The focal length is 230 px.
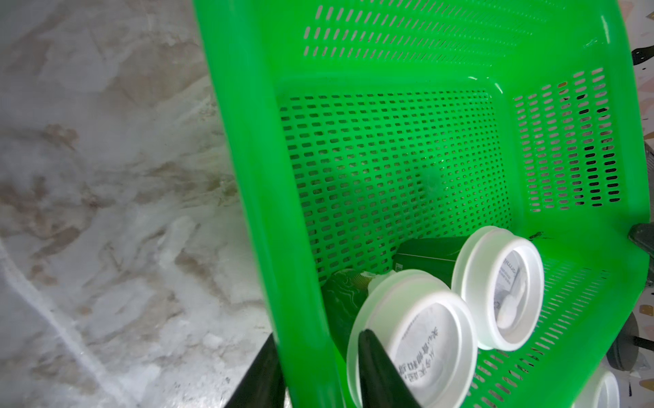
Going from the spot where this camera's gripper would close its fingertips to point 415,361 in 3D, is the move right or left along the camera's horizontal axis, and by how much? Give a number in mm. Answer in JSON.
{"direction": "right", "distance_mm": 43}

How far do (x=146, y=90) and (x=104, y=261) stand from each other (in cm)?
9.2

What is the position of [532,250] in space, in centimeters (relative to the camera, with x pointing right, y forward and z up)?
(12.9, 14.1, -2.2)

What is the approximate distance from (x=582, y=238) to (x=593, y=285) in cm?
5.6

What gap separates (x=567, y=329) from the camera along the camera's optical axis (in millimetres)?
161

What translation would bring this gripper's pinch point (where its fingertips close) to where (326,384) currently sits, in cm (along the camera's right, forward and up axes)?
(0.1, -2.8, 0.3)

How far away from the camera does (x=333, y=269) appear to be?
0.17m

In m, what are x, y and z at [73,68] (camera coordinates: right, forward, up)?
(-0.129, 0.119, 0.070)

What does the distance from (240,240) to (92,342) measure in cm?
8.5

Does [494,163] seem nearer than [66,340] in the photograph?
No

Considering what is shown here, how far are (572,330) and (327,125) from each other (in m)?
0.22

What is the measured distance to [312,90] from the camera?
0.17m

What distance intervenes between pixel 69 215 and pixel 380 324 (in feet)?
0.52

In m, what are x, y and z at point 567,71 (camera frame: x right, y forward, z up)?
(0.222, 0.208, 0.121)

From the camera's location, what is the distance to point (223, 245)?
0.15 metres

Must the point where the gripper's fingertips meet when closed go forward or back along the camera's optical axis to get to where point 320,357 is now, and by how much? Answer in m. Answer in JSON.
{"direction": "back", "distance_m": 0.029}

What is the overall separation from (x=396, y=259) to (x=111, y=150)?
19.7 cm

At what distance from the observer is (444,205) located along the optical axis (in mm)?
226

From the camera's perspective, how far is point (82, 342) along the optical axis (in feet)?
0.38

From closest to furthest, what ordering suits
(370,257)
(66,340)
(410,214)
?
(66,340) → (370,257) → (410,214)

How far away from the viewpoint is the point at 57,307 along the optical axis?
113 millimetres

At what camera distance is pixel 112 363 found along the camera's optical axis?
0.395 ft

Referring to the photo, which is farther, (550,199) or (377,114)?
(550,199)

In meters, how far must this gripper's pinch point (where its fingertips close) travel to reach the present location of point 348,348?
0.01

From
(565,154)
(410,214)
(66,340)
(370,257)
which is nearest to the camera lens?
(66,340)

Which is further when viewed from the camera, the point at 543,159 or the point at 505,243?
the point at 543,159

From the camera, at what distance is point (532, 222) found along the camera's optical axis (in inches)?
10.26
